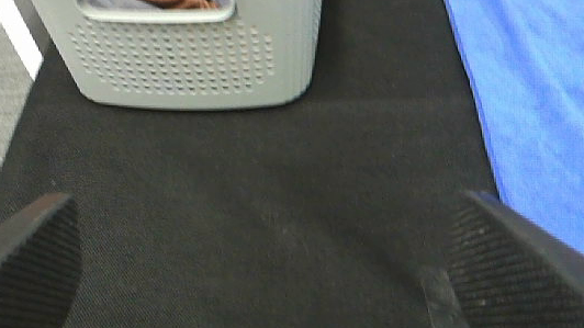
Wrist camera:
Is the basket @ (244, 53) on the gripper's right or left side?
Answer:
That's left.
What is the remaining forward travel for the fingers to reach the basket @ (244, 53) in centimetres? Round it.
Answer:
Estimated 33 cm.
